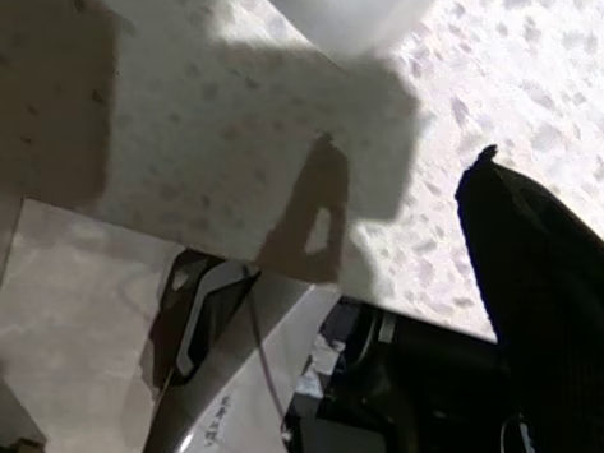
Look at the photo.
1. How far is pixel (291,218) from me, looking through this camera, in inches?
Close to 7.6 in.
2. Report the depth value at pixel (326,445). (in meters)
Looks like 1.108 m.
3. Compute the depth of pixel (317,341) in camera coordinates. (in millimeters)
About 993 mm from the camera.
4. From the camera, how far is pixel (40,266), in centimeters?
About 116.4 cm.
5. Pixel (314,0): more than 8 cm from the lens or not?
Yes
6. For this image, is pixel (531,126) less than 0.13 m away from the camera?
No
